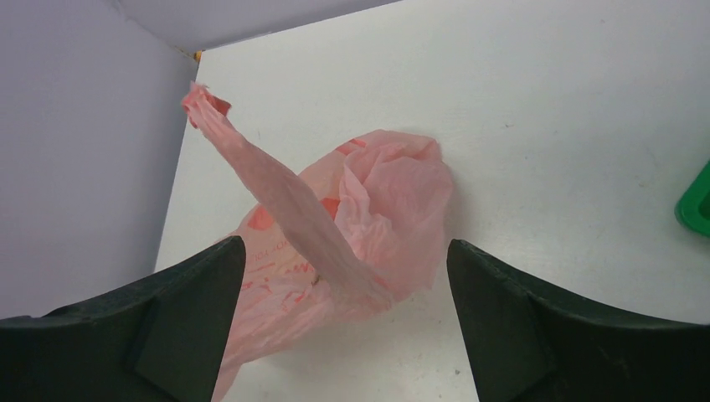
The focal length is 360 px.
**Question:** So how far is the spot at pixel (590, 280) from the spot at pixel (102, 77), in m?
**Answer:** 0.754 m

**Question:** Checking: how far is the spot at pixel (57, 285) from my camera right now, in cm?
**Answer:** 55.4 cm

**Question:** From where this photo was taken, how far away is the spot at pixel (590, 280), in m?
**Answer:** 0.340 m

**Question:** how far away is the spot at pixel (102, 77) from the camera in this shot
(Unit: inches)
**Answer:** 23.8 in

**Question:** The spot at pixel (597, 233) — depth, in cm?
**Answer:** 34.6 cm

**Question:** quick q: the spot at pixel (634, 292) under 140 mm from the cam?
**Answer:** no

